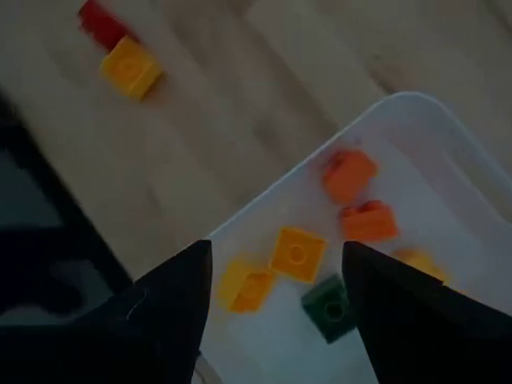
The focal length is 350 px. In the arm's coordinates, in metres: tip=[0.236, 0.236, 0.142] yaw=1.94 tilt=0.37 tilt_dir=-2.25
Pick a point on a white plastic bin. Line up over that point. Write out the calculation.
White plastic bin: at (508, 261)
Spot straight below the gripper: (301, 212)
Error right in the picture ≈ 0.140 m
Error up in the picture ≈ -0.032 m
Picture right, in the arm's axes = (cos(yaw), sin(yaw)) = (cos(1.94), sin(1.94)) = (-0.361, 0.933)
Picture up, in the arm's axes = (-sin(yaw), cos(yaw)) = (-0.933, -0.361)
Move = error right × picture right + error up × picture up = 0.140 × (-0.361, 0.933) + (-0.032) × (-0.933, -0.361) = (-0.021, 0.142) m
Target = tip + move = (0.236, 0.236) + (-0.021, 0.142) = (0.215, 0.378) m
Distance to move = √((-0.021)² + 0.142²) = 0.144 m
Lined up to begin with (within 0.02 m)? 0.144 ≥ 0.02, so no
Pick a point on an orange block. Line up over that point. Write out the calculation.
Orange block: at (352, 169)
Spot straight below the gripper: (301, 212)
Error right in the picture ≈ 0.033 m
Error up in the picture ≈ 0.030 m
Picture right, in the arm's axes = (cos(yaw), sin(yaw)) = (cos(1.94), sin(1.94)) = (-0.361, 0.933)
Picture up, in the arm's axes = (-sin(yaw), cos(yaw)) = (-0.933, -0.361)
Move = error right × picture right + error up × picture up = 0.033 × (-0.361, 0.933) + 0.030 × (-0.933, -0.361) = (-0.040, 0.020) m
Target = tip + move = (0.236, 0.236) + (-0.040, 0.020) = (0.196, 0.256) m
Distance to move = √((-0.040)² + 0.020²) = 0.045 m
Lined up to begin with (within 0.02 m)? 0.045 ≥ 0.02, so no
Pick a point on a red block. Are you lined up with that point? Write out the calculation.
Red block: at (108, 31)
Spot straight below the gripper: (301, 212)
Error right in the picture ≈ -0.140 m
Error up in the picture ≈ 0.131 m
Picture right, in the arm's axes = (cos(yaw), sin(yaw)) = (cos(1.94), sin(1.94)) = (-0.361, 0.933)
Picture up, in the arm's axes = (-sin(yaw), cos(yaw)) = (-0.933, -0.361)
Move = error right × picture right + error up × picture up = -0.140 × (-0.361, 0.933) + 0.131 × (-0.933, -0.361) = (-0.072, -0.178) m
Target = tip + move = (0.236, 0.236) + (-0.072, -0.178) = (0.164, 0.058) m
Distance to move = √((-0.072)² + (-0.178)²) = 0.192 m
Lined up (within 0.02 m)? 0.192 ≥ 0.02, so no
